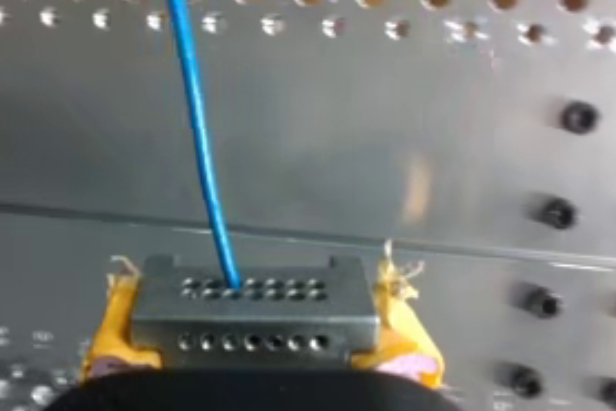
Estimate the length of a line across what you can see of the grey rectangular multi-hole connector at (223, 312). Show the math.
True span ≈ 4.2 cm
Edges: (134, 312), (374, 312)
Span in the image = 374 − 134 = 240 px
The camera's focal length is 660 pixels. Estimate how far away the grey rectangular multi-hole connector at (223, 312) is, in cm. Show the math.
Distance = focal length × true span ÷ span in the image = 660 × 4.2 ÷ 240 = 11.6 cm
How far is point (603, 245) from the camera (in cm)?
21.7
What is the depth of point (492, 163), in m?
0.217
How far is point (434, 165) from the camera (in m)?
0.221
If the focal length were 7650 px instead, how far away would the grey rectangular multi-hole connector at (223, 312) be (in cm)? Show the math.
Distance = focal length × true span ÷ span in the image = 7650 × 4.2 ÷ 240 = 133.9 cm
